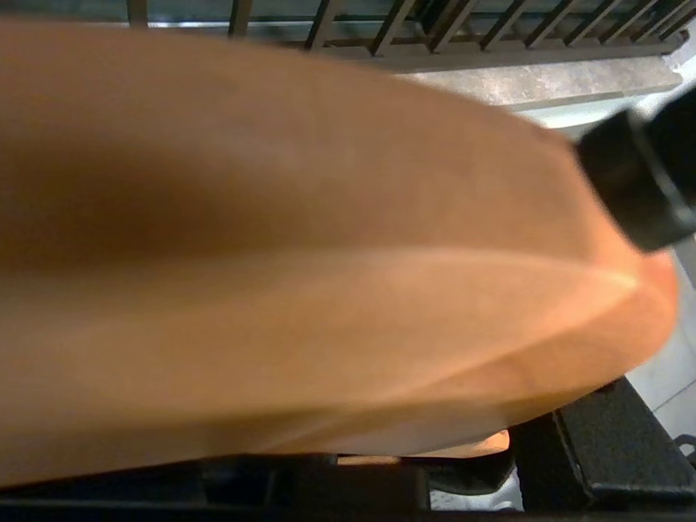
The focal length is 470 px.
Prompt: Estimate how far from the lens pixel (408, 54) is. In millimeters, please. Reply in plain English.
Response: Somewhere near 876 millimetres.

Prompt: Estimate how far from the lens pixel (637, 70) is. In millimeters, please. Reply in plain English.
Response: Somewhere near 1209 millimetres.

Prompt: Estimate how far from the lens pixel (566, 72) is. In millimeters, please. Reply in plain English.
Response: Somewhere near 1098 millimetres.

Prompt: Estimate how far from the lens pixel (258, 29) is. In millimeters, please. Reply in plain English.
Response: Somewhere near 702 millimetres.

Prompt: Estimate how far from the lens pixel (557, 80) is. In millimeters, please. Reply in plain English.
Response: Somewhere near 1094 millimetres.

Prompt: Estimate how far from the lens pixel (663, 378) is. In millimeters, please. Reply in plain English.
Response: Somewhere near 1312 millimetres.

